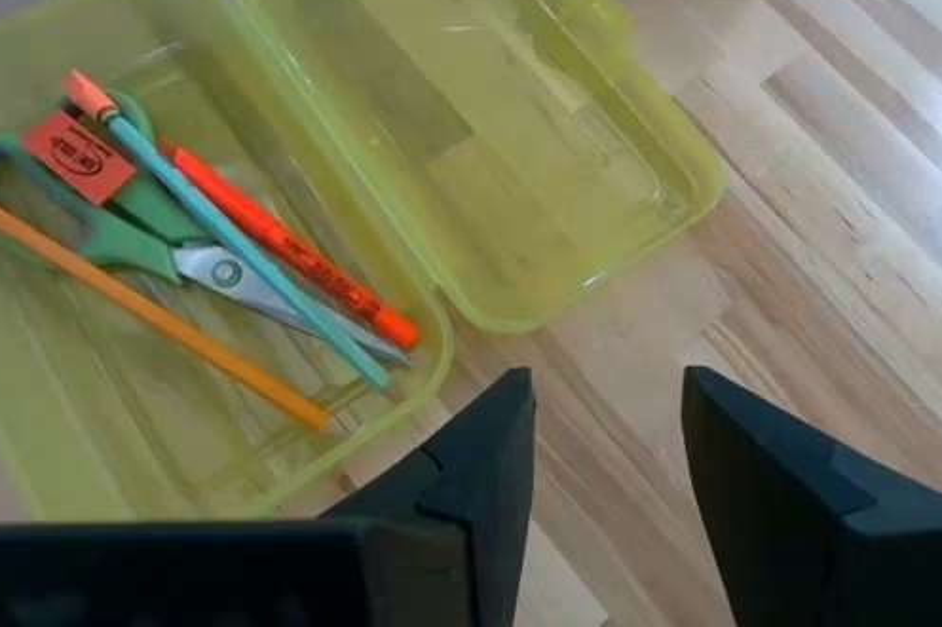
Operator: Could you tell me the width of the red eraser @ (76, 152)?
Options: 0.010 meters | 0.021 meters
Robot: 0.021 meters
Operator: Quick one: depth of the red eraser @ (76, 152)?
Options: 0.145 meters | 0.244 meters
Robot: 0.244 meters
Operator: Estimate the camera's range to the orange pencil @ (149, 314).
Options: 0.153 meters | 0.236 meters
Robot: 0.236 meters
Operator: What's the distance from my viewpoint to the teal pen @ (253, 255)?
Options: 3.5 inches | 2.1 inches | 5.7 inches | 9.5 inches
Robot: 9.5 inches
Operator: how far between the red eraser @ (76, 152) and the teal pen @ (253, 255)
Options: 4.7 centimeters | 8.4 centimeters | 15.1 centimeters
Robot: 8.4 centimeters
